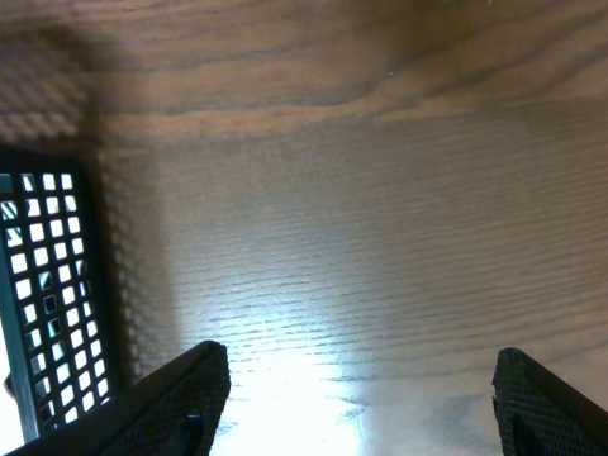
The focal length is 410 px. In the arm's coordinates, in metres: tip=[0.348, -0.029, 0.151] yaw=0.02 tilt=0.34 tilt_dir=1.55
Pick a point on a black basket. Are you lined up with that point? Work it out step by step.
Black basket: at (25, 213)
Where the gripper would land: (355, 259)
Gap right in the picture ≈ -0.156 m
Gap up in the picture ≈ 0.031 m
Picture right, in the arm's axes = (cos(yaw), sin(yaw)) = (cos(0.02), sin(0.02)) = (1.000, 0.020)
Picture up, in the arm's axes = (-sin(yaw), cos(yaw)) = (-0.020, 1.000)
Move = gap right * picture right + gap up * picture up = -0.156 * (1.000, 0.020) + 0.031 * (-0.020, 1.000) = (-0.157, 0.028) m
New position = tip + move = (0.348, -0.029) + (-0.157, 0.028) = (0.191, -0.001) m
Distance to move = sqrt((-0.157)^2 + 0.028^2) = 0.159 m
Lined up (within 0.02 m)? 0.159 >= 0.02, so no
